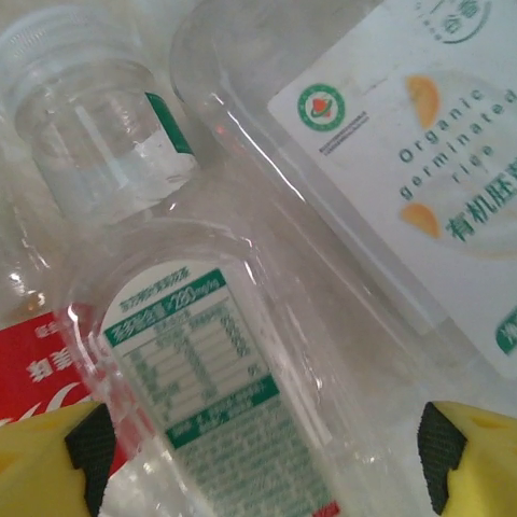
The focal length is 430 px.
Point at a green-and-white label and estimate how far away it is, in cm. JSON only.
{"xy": [211, 377], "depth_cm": 9.2}
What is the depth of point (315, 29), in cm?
14.8
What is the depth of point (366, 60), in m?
0.098
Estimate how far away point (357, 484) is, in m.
0.154
